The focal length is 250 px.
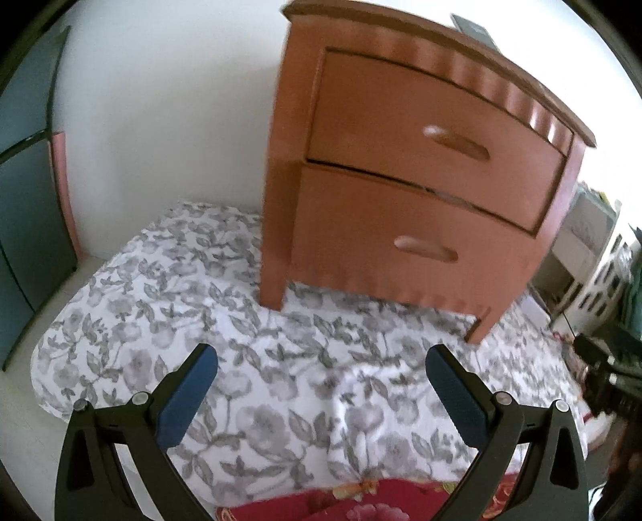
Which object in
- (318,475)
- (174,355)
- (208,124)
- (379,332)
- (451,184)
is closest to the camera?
(318,475)

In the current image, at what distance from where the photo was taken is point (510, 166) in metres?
0.233

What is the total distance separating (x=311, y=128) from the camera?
0.256 metres

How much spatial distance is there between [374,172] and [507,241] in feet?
0.751

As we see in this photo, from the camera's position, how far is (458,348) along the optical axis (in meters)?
0.422

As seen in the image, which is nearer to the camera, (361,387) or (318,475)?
(318,475)

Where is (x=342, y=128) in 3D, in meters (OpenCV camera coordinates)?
(0.026, -0.176, 0.252)

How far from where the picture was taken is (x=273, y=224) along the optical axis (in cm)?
33.2

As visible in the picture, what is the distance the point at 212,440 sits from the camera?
0.784ft

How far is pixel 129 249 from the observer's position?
481mm

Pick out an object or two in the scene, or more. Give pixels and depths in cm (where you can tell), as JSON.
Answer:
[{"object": "grey floral sheet", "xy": [281, 368], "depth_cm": 34.5}, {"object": "brown wooden nightstand", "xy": [401, 192], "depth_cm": 27.4}, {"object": "red floral cloth", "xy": [362, 504]}]

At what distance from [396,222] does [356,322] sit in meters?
0.210

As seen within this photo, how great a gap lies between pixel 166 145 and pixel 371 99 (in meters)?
0.721

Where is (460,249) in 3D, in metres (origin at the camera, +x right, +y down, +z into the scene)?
(0.200, -0.039, 0.309)

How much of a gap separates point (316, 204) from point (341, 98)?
140 millimetres

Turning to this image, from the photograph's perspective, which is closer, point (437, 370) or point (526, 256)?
point (437, 370)

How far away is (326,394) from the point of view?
321mm

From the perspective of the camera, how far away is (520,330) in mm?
484
